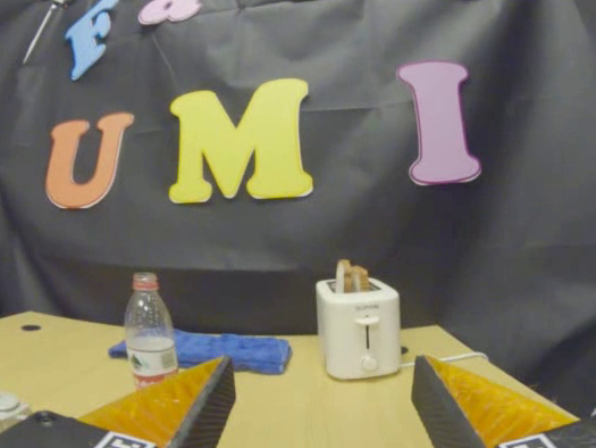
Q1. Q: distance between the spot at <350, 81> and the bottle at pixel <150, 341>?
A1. 714 mm.

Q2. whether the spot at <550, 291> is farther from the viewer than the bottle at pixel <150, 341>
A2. Yes.

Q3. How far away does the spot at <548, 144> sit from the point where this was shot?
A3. 623 mm.

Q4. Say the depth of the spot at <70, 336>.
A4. 725 mm.

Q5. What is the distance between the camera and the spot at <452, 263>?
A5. 733 mm.

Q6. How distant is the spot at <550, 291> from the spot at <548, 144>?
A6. 361 mm.

